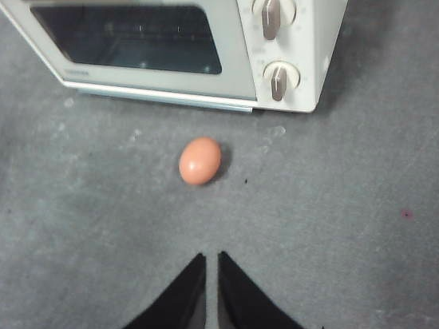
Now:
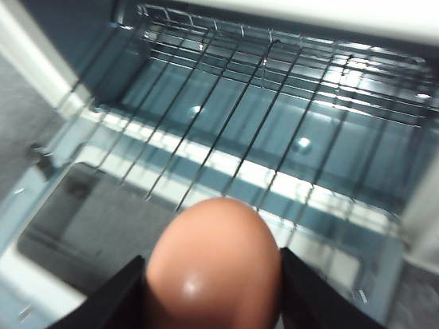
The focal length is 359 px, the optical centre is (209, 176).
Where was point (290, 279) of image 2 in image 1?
on the gripper
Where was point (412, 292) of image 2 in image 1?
[271, 131]
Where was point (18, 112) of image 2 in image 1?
[23, 91]
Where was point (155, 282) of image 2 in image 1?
moved
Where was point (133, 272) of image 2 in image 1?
on the gripper
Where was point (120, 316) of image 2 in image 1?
on the gripper
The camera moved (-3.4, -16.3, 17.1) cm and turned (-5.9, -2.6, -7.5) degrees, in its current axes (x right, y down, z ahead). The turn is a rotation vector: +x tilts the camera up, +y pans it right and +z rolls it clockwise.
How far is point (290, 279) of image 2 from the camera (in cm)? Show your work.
In image 1: it moves with the camera, so can't triangulate
Estimated depth ≈ 9.8 cm
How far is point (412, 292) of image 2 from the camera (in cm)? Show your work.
In image 1: (271, 131)
Lens distortion: small
Without the rotation = (271, 131) rotated by (5.9, 2.6, 7.5) degrees = (297, 102)
Shift in y = 102 − 292 = -190 px
Pixels from centre = 102 − 176 = -74 px
Depth = (focal length × move down − pixels from centre × move ahead) ÷ shift = (359 × (-16.3) − (-74) × 17.1) ÷ (-190) = (-5851.7 − (-1265.4)) ÷ (-190) = -4586.3 ÷ (-190) = 24.1 cm
